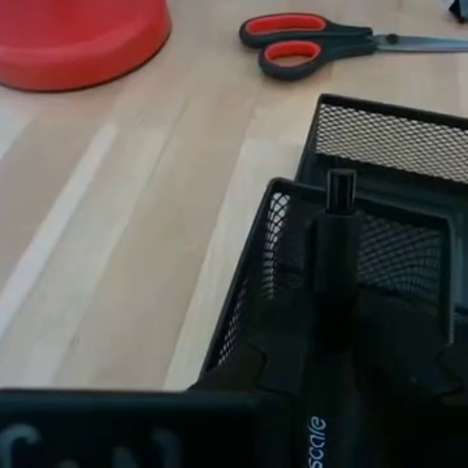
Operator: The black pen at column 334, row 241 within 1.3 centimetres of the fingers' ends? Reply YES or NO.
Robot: NO
